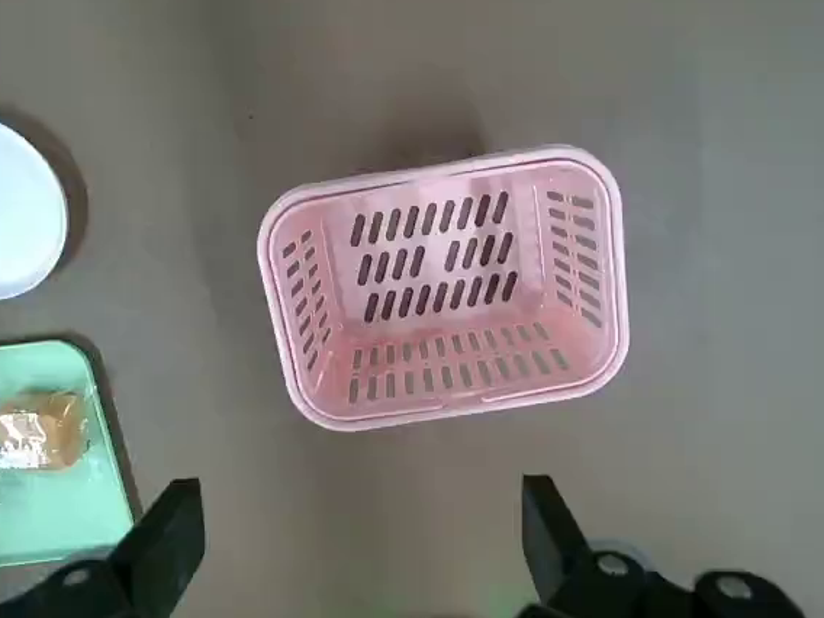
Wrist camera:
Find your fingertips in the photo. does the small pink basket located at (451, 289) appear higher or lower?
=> In the photo, the small pink basket located at (451, 289) appears higher than the fingertips.
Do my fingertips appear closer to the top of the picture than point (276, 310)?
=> No.
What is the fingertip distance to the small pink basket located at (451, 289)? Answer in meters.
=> The straight-line distance between the gripper tips and the small pink basket is 0.439 meters.
